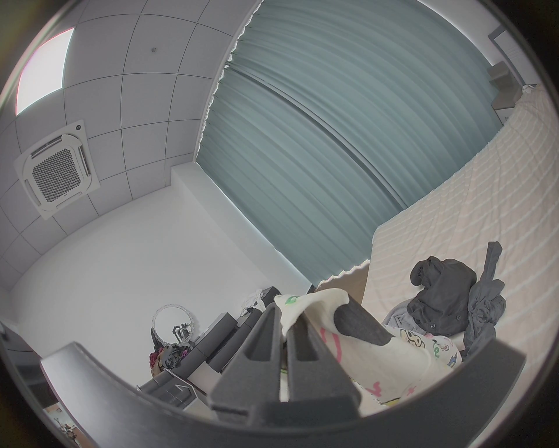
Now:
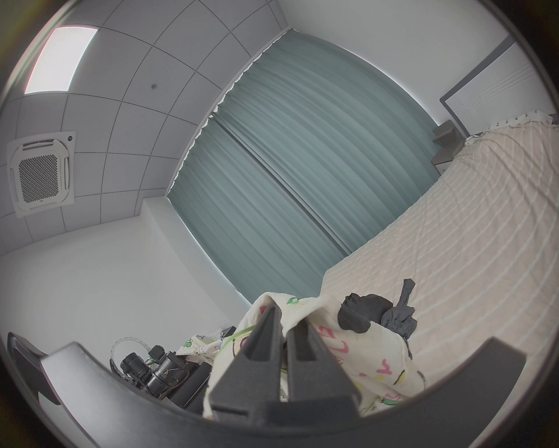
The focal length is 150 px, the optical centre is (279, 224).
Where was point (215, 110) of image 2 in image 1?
[229, 59]
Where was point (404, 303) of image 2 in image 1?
[491, 275]
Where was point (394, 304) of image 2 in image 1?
[478, 276]
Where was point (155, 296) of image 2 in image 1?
[194, 261]
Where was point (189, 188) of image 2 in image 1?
[216, 147]
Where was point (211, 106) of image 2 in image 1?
[224, 56]
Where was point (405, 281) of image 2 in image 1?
[491, 244]
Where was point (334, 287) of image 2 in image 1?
[391, 247]
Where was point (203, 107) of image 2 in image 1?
[214, 58]
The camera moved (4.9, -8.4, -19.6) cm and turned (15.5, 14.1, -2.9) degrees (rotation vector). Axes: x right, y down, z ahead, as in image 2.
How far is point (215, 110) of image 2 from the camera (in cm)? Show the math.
Match in image 1: (229, 59)
Lens distortion: too large to triangulate
Depth ≈ 172.2 cm
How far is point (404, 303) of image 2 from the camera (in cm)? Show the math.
Match in image 1: (491, 275)
Lens distortion: too large to triangulate
Depth ≈ 47.0 cm
